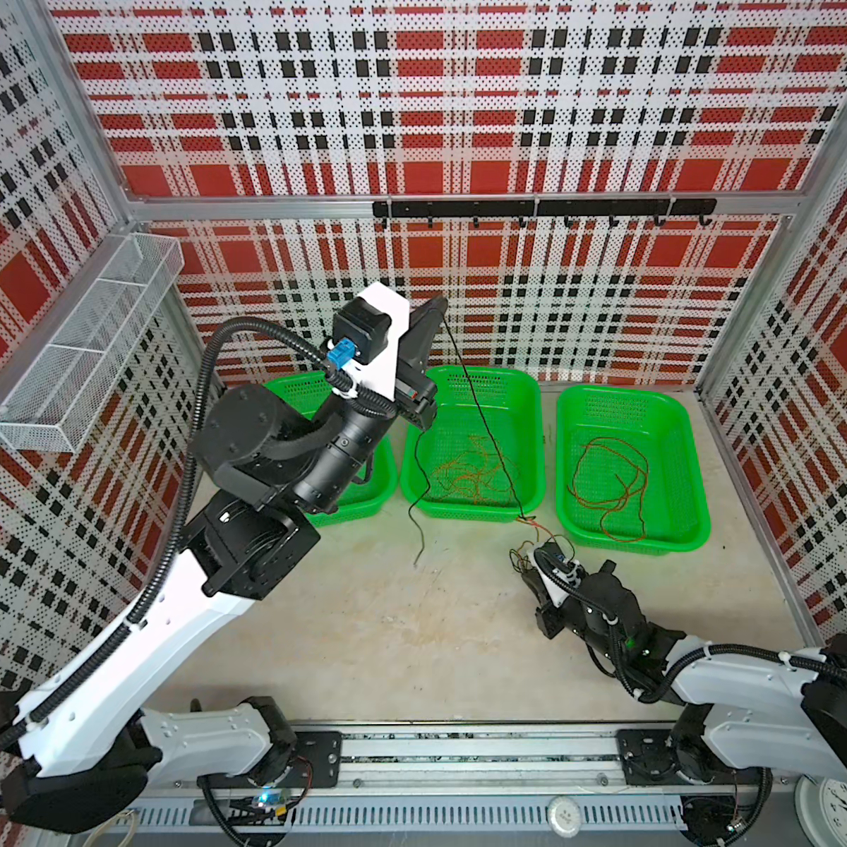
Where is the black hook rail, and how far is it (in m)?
(431, 211), 0.897 m
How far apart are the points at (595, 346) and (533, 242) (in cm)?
32.7
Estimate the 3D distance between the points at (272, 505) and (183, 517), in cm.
8.7
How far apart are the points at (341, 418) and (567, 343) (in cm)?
90.8
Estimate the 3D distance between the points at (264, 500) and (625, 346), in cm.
103.9
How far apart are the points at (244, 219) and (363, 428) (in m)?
0.729
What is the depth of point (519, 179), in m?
0.895
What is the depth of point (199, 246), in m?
0.987
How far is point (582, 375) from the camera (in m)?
1.268
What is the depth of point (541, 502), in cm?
93.3
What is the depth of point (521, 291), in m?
1.095
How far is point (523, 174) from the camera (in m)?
0.892
